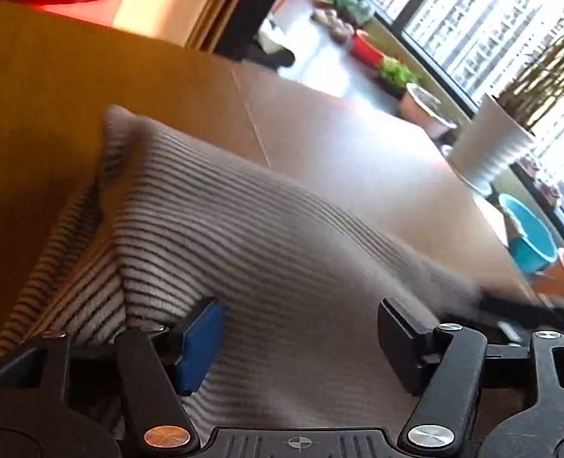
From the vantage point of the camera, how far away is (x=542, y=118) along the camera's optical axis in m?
1.658

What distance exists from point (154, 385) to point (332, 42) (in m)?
2.758

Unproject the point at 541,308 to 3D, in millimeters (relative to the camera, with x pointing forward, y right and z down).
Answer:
(243, 161, 53)

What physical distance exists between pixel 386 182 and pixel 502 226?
3.682 ft

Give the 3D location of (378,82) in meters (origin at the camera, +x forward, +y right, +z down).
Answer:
(2.427, 0.554, -0.838)

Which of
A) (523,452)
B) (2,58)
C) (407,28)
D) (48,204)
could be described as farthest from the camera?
(407,28)

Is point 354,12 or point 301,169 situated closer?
point 301,169

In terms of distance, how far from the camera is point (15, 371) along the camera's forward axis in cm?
7.9

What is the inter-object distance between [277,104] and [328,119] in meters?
0.053

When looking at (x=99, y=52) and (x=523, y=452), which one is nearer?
(x=523, y=452)

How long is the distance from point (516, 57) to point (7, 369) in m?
2.629

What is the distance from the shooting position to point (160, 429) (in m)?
0.065

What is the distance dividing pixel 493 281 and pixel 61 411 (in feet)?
1.174

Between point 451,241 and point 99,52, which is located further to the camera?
point 451,241

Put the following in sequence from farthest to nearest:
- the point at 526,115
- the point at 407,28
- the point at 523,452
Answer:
1. the point at 407,28
2. the point at 526,115
3. the point at 523,452

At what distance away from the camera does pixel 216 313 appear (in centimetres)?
13.3

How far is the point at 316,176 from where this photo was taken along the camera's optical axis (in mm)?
313

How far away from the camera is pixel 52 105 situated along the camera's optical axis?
22.1 centimetres

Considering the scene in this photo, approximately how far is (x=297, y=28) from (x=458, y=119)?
1056 millimetres

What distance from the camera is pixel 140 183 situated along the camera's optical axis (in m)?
0.151

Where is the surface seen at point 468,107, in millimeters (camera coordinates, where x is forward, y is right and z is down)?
(2261, 1032, -661)

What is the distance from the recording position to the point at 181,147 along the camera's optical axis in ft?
0.547

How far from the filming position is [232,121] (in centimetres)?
30.6
